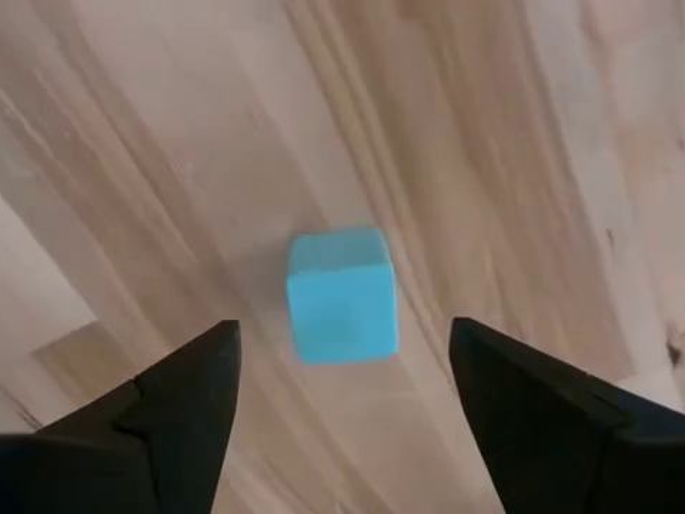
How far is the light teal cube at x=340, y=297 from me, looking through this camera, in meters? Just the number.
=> 0.128
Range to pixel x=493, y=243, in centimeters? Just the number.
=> 16.2
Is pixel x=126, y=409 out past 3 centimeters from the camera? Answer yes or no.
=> Yes
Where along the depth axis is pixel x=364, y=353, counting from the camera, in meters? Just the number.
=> 0.136
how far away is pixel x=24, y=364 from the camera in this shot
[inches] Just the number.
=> 6.5
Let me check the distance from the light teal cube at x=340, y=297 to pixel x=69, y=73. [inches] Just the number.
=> 4.1
